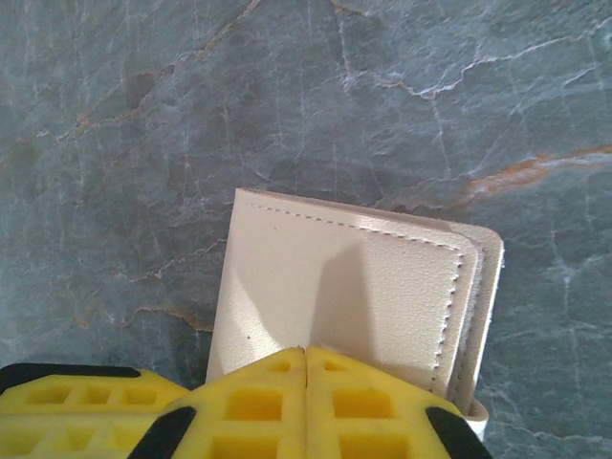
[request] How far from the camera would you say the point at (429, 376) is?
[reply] 8.3 cm
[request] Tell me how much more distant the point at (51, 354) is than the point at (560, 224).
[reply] 11.4 cm
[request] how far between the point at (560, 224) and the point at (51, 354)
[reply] 23.9 cm
